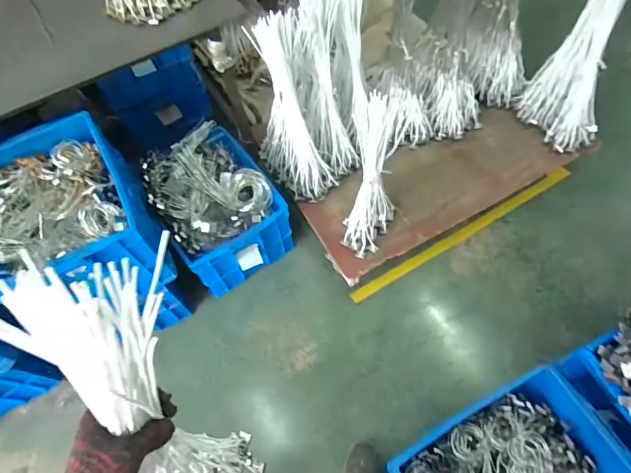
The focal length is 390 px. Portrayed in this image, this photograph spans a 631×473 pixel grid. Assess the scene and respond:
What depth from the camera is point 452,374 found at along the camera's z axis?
1434 mm

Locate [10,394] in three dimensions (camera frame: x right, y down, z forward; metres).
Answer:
(-1.030, 0.533, 1.306)

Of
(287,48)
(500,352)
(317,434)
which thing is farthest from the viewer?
(500,352)

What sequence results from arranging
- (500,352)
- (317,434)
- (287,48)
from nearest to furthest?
(287,48)
(317,434)
(500,352)

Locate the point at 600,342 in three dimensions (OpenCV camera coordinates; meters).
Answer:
(0.836, 0.312, 1.133)

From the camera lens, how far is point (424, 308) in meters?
1.531

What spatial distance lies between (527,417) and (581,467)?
0.544 feet

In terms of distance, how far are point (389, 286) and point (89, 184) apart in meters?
1.096

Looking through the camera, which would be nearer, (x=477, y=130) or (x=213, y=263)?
(x=213, y=263)

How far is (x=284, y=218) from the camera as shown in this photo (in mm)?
1452

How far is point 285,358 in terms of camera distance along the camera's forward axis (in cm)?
147.6

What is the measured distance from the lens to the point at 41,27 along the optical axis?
1.162m

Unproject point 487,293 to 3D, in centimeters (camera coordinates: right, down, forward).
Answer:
(69.4, 23.3, 156.5)

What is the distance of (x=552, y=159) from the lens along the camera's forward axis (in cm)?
149.3

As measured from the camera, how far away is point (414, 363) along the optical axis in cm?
145.2

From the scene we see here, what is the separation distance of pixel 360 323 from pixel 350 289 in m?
0.138

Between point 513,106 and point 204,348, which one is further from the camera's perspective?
point 513,106

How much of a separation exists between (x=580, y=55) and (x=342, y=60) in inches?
32.18

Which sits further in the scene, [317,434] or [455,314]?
[455,314]

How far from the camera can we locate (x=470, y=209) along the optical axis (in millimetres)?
1518

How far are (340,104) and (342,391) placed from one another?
110.2 centimetres

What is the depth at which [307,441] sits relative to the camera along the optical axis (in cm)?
133.8

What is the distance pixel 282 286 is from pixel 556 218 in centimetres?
117.8
